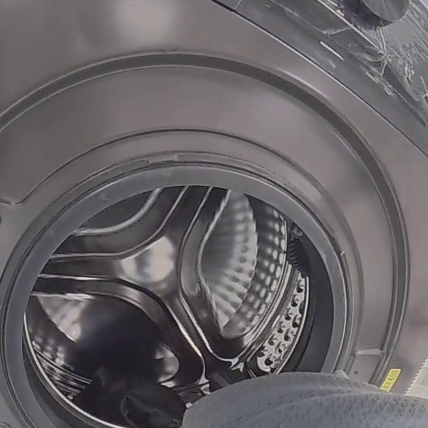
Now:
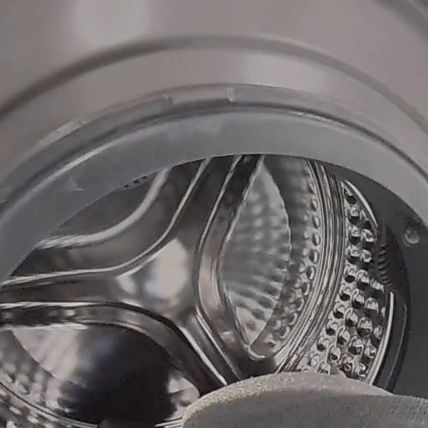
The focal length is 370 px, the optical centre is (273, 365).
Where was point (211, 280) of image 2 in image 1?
[191, 271]
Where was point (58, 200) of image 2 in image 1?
[95, 202]
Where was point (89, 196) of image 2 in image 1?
[107, 202]
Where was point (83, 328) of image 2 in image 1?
[90, 299]
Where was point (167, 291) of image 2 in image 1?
[158, 276]
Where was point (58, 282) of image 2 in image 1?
[76, 262]
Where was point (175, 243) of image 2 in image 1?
[165, 239]
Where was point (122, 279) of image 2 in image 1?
[123, 262]
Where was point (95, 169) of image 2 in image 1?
[117, 188]
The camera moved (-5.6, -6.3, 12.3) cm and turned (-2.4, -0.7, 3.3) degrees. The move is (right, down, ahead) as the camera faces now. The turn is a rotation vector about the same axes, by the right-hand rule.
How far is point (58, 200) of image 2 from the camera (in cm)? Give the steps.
Same point in image 1: (95, 202)
Lens distortion: too large to triangulate
Estimated depth ≈ 9.6 cm
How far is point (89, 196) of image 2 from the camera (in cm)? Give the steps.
Same point in image 1: (107, 202)
Lens distortion: too large to triangulate
Estimated depth ≈ 10.0 cm
